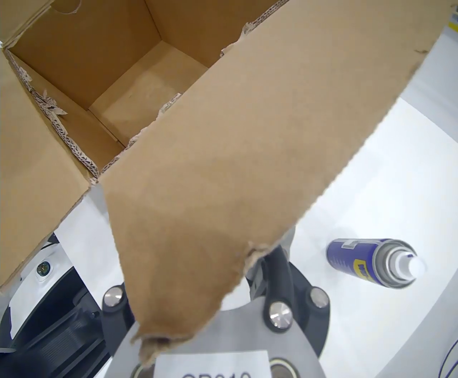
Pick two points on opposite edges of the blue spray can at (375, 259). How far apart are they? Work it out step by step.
True size ≈ 4.1 cm
Edge pixels: (370, 282), (380, 238)
Size in pixels = √((380 − 370)² + (282 − 238)²) = 45 px
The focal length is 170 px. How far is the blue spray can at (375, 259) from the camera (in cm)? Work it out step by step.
Depth = focal length × true size ÷ size in pixels = 170 × 4.1 ÷ 45 = 15.5 cm
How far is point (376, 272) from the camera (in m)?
0.145
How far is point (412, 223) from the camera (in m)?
0.226
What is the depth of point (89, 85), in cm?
31.4
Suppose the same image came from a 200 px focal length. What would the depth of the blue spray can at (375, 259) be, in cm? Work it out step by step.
Depth = focal length × true size ÷ size in pixels = 200 × 4.1 ÷ 45 = 18.2 cm
